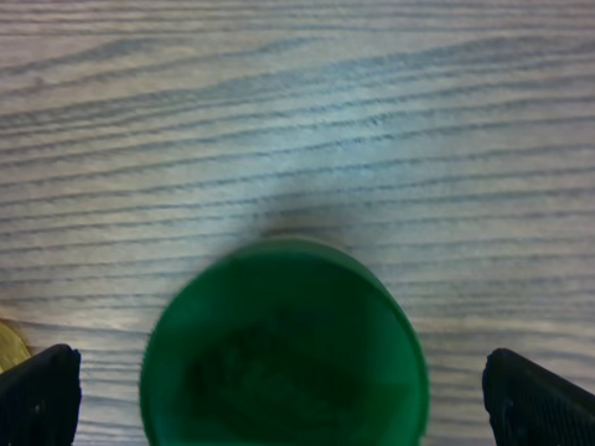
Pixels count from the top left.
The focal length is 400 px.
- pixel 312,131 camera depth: 17.3 centimetres
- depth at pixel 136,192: 17.5 centimetres
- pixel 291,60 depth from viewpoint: 17.3 centimetres
